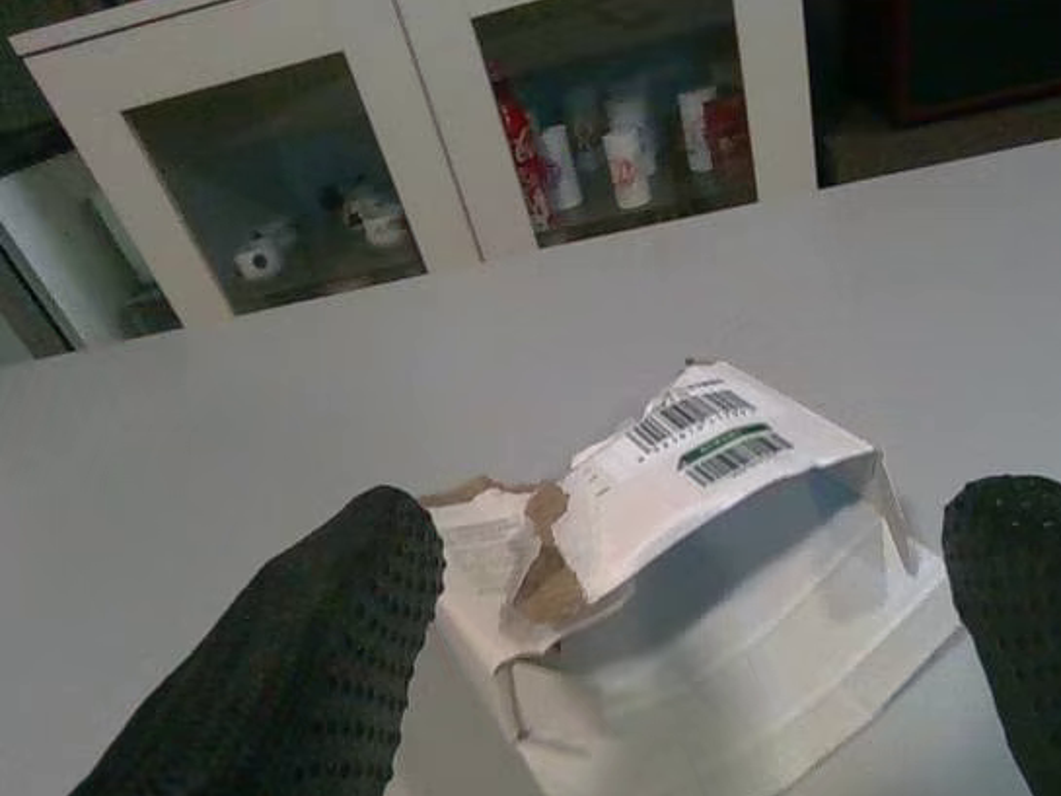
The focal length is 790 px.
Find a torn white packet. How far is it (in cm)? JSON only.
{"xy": [690, 582], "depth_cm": 17.4}
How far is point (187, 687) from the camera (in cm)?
6.3
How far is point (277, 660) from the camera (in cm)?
6.5
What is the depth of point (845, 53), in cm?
83.3
